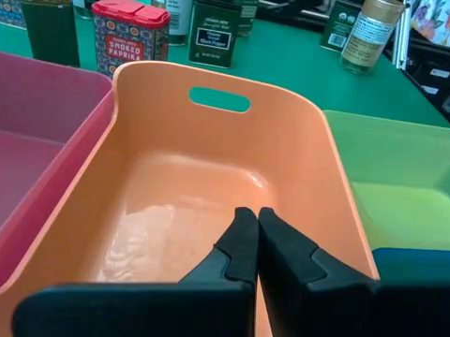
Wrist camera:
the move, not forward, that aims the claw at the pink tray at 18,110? The offset is 165 mm to the left and 21 mm up.
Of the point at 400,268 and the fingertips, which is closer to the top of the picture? The fingertips are closer to the top edge than the point at 400,268.
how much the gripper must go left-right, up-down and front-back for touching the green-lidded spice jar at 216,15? Travel 24 mm to the left, 110 mm up and 328 mm forward.
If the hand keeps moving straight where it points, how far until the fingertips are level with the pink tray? About 128 mm, forward only.
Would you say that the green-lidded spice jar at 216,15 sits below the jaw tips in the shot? No.
